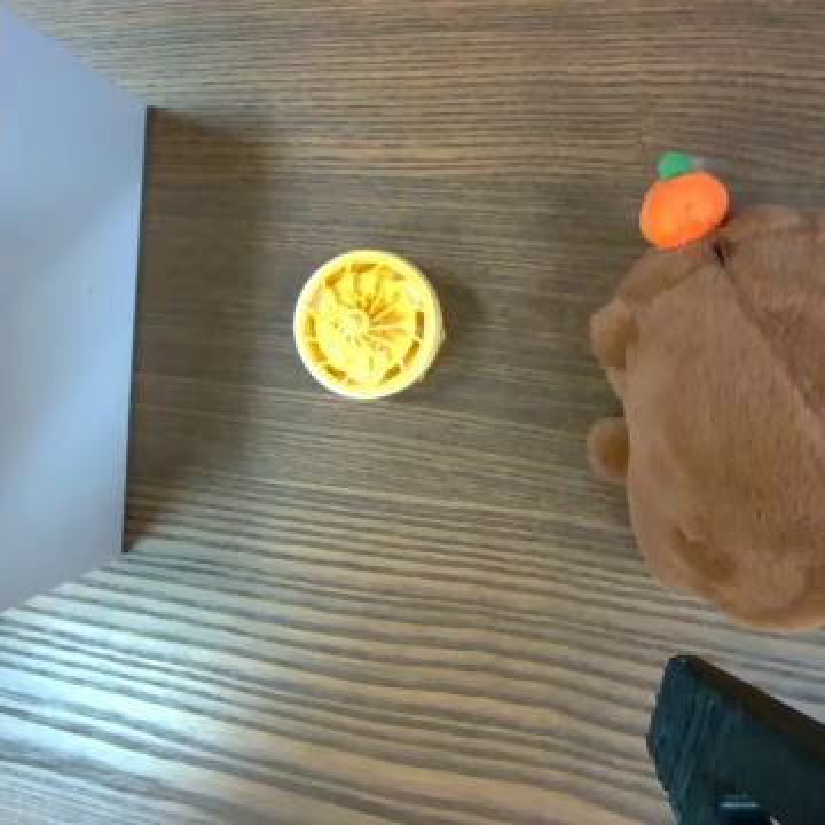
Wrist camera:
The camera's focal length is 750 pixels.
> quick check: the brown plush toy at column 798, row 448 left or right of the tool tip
Right, as far as I can tell.
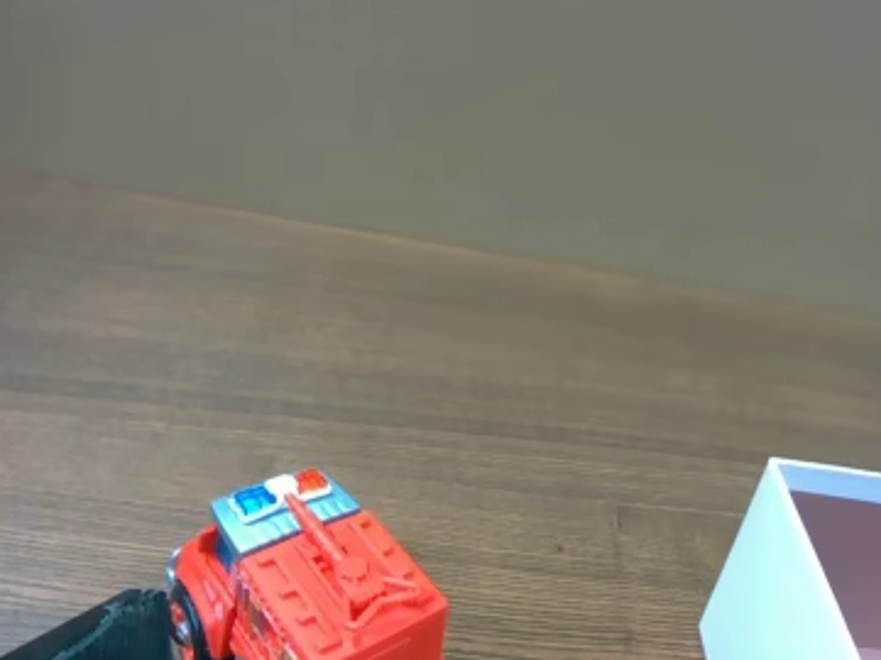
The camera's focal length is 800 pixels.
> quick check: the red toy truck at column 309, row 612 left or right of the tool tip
Left, as far as I can tell.
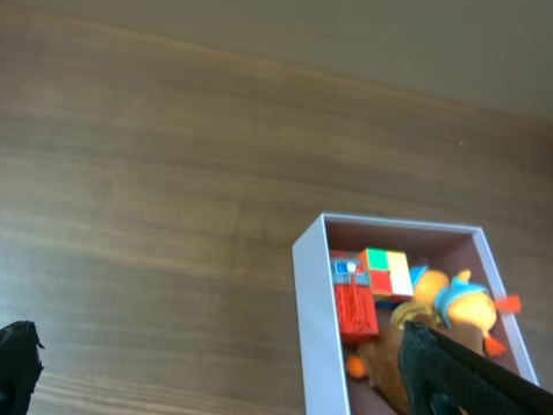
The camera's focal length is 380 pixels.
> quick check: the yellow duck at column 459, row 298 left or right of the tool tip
Right, as far as I can tell.
